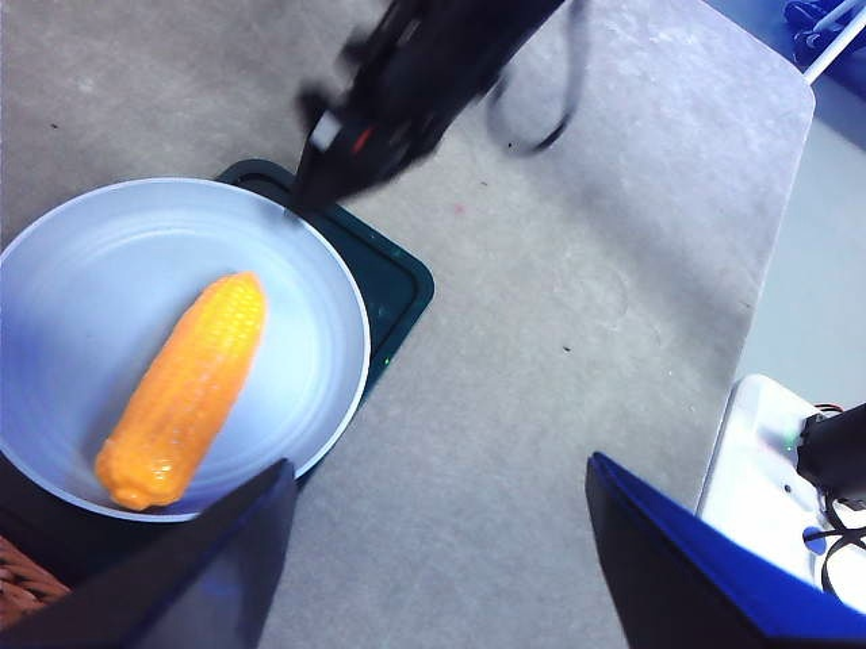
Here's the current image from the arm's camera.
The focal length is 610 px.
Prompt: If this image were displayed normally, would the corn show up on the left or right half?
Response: left

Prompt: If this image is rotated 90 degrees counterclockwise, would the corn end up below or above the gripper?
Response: below

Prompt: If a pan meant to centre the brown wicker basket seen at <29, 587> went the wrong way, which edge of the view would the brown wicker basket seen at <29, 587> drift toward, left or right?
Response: left

